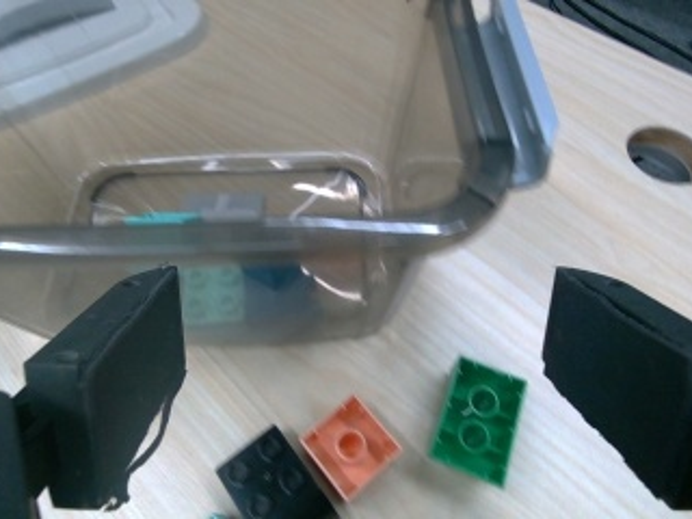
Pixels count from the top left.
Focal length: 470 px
Seen from the camera, the green brick at [476, 418] lies at a depth of 21 cm.
In camera coordinates, the black brick at [271, 478] has a depth of 20 cm.
When the orange brick at [353, 448] and the container at [455, 217] are compared by camera distance, the farther is the orange brick.
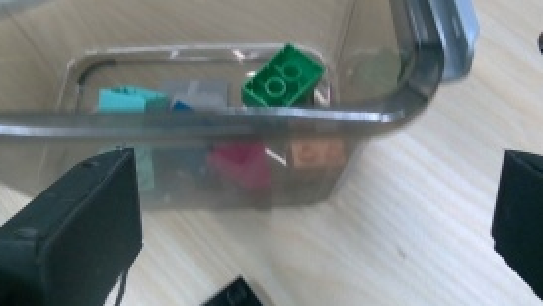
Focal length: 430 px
Seen from the camera, the spot at [303, 172] lies at a depth of 21 cm.
In camera coordinates, the spot at [115, 303] has a depth of 24 cm.
When the spot at [64, 259] and the spot at [20, 91] are compared by camera distance, the farther is the spot at [20, 91].
